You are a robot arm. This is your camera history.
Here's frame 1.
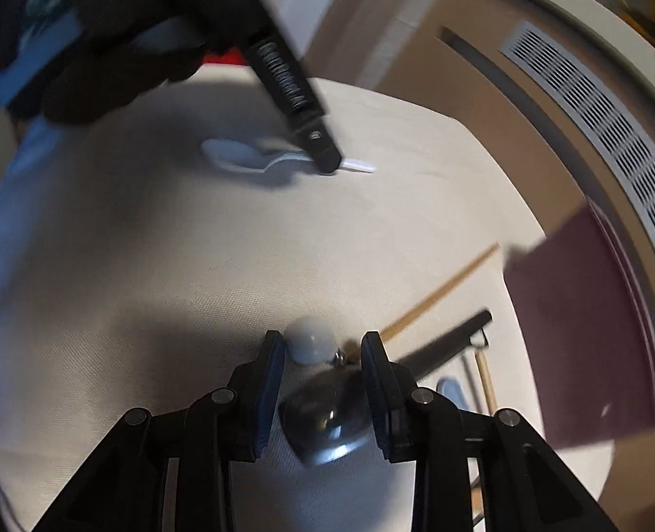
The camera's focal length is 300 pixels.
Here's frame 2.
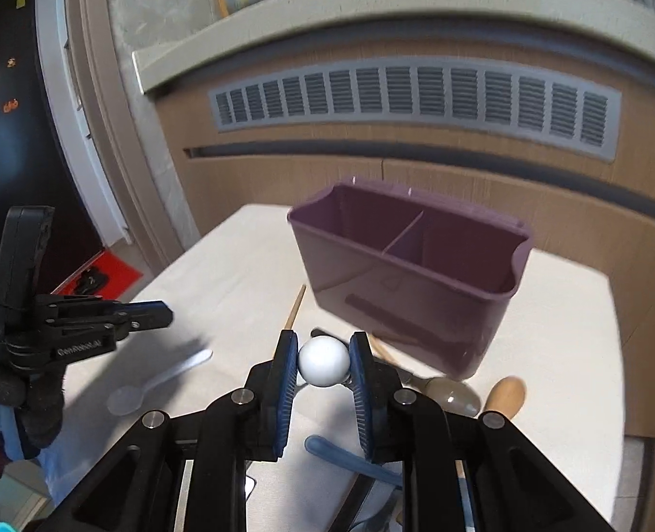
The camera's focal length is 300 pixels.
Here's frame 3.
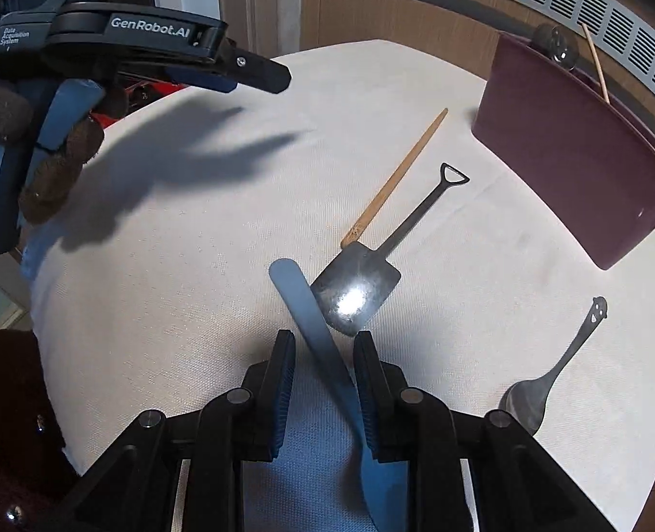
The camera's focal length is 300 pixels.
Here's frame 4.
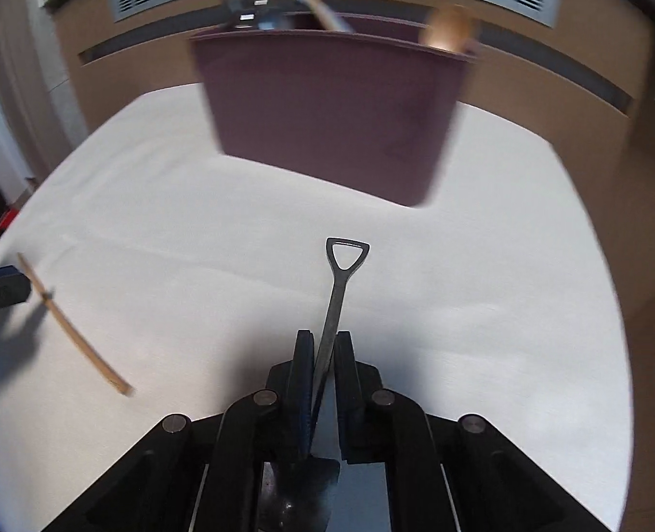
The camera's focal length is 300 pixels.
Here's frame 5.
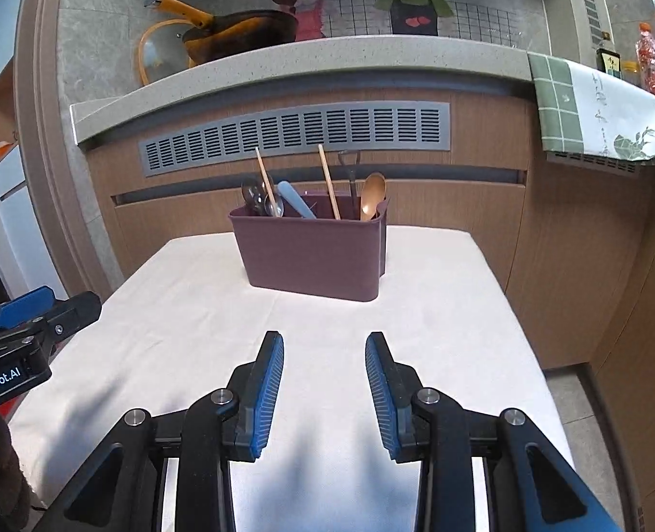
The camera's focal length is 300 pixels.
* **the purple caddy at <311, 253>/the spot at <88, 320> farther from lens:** The purple caddy at <311, 253>
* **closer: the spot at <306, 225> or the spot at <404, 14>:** The spot at <306, 225>
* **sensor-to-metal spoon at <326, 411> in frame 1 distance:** 4.3 inches
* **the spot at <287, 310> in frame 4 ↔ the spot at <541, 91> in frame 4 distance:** 14.6 inches
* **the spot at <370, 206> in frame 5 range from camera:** 13.6 inches
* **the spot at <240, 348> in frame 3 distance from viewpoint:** 4.9 inches
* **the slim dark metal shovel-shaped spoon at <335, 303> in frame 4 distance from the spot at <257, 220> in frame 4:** 3.0 inches
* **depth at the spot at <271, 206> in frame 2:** 20.1 inches
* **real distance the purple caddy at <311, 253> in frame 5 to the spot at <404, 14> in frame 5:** 37.7 inches
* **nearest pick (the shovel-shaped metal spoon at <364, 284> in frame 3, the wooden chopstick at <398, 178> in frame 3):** The shovel-shaped metal spoon
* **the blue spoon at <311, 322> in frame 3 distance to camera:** 5.3 inches
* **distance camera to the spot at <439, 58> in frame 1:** 16.4 inches
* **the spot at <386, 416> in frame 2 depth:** 2.9 inches
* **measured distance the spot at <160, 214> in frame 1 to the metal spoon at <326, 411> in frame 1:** 5.0 inches
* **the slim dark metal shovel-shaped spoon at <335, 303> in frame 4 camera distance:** 5.7 inches
